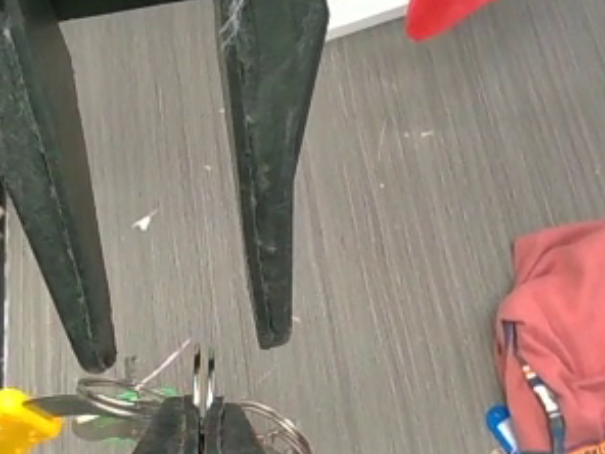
> Tell me how far into the scene the surface at column 389, row 383 sits, measured from the camera. Report lengths in millimeters. Answer in JSON.
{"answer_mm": 561}
> Guess how far the surface at column 207, row 131 is from the lens. Report lengths in millimeters. Answer in JSON.
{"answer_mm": 633}
> At what distance from the camera does the surface at column 475, row 76 appear in millimeters? Answer in JSON.
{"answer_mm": 718}
> whats closer to the camera the surface at column 552, row 74 or the surface at column 497, row 340
Answer in JSON.
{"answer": "surface at column 497, row 340"}
> From this vantage point, how far off is the surface at column 462, row 11 in millimeters? Answer in JSON.
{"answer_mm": 536}
> What distance is the surface at column 428, row 142 from the camera at in millimeters? Answer in JSON.
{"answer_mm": 673}
> What's the distance between the surface at column 462, row 11 and the surface at column 497, row 340 in millimeters? Answer in JSON.
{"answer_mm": 220}
